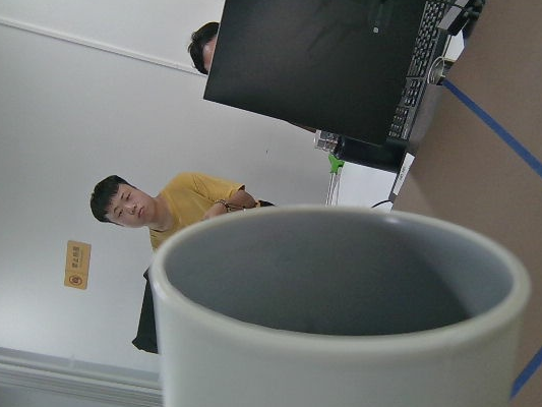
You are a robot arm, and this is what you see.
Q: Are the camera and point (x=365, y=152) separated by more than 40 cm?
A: Yep
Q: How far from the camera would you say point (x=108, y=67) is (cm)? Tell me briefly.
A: Maybe 259.8 cm.
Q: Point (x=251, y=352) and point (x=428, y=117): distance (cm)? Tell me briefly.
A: About 78.5 cm, straight-line.
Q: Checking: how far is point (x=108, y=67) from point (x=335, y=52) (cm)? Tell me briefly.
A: About 215.6 cm apart.
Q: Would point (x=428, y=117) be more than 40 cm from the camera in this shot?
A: Yep
